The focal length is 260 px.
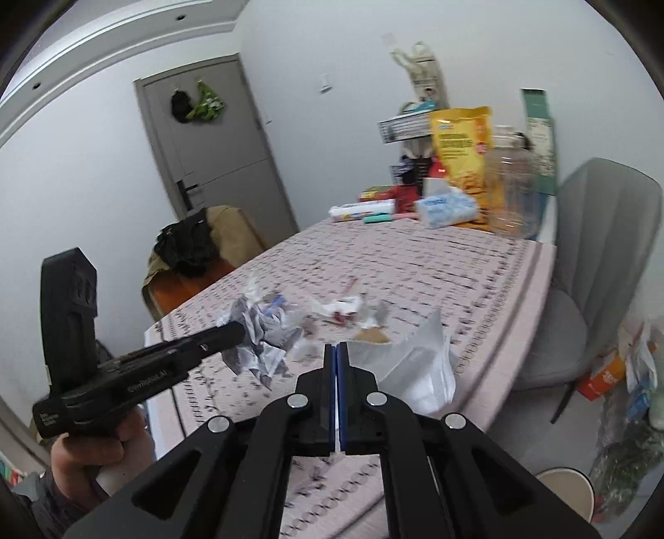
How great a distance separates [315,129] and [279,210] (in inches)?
33.14

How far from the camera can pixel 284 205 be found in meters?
2.06

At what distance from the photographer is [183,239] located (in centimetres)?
84.3

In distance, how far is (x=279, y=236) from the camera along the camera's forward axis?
6.917ft

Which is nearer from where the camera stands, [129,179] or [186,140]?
[129,179]

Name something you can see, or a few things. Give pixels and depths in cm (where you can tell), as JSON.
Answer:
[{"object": "grey chair", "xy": [589, 270]}, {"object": "pale round bin", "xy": [569, 496]}, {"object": "small cardboard box", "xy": [372, 334], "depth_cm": 29.8}, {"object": "white plastic bag", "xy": [419, 369]}]

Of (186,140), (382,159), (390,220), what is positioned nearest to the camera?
(390,220)

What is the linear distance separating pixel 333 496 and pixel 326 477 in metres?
0.02

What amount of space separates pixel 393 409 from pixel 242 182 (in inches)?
79.68

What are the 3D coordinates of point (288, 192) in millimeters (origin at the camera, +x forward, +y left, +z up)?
(1987, 363, 757)

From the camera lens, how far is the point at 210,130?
4.848 feet

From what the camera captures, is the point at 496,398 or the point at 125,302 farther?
the point at 125,302

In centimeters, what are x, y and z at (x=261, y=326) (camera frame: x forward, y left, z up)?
(19.5, 5.6, -3.3)

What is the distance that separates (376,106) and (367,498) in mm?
1315

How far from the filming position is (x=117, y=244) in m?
1.27

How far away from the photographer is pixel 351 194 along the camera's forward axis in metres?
1.46

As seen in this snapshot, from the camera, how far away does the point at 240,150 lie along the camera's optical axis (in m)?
1.68

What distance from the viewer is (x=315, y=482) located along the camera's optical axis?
182 millimetres
